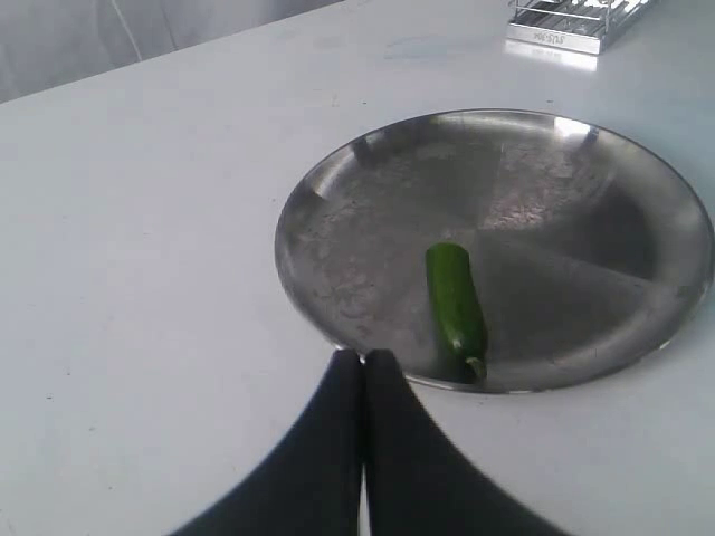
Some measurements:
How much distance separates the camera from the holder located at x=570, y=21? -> 0.568 meters
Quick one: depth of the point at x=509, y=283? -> 0.314 meters
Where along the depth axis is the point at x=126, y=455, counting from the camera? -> 0.272 meters
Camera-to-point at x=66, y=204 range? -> 0.452 meters
